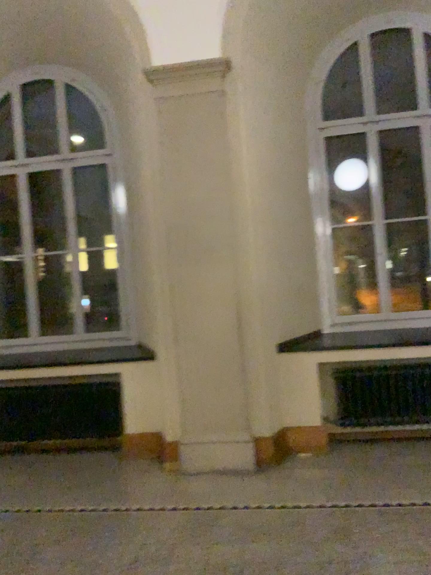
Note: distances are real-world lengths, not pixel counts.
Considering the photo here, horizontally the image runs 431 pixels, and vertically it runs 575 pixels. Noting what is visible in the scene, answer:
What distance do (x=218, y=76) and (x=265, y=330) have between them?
7.01 feet

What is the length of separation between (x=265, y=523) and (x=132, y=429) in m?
1.83

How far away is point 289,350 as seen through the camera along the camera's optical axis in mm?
4266

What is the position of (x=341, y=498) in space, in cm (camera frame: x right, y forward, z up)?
(84, 320, -144)

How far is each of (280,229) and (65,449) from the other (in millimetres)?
2895

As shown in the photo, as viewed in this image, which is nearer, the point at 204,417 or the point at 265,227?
the point at 204,417

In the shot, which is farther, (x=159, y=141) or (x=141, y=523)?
(x=159, y=141)

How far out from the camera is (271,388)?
4.07m

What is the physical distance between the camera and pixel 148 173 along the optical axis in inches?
159

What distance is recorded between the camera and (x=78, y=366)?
4477mm

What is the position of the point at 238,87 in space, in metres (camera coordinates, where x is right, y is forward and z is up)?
(0.20, 4.05, 1.63)

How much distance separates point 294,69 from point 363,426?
3.54m

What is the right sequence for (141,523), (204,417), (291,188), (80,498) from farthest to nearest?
(291,188)
(204,417)
(80,498)
(141,523)

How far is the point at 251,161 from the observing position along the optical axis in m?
4.12

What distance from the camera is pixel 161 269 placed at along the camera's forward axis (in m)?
4.04

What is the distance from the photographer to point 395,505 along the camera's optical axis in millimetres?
3047

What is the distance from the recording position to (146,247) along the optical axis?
410 cm

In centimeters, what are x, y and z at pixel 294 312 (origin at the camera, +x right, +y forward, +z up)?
(77, 464, -30)

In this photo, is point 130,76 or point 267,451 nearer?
point 267,451

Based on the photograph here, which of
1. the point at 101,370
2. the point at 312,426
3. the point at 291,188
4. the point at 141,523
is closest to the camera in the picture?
the point at 141,523

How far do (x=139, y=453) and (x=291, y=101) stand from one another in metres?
3.73

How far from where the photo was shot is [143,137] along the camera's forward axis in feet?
13.3

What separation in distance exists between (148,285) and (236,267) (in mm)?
791
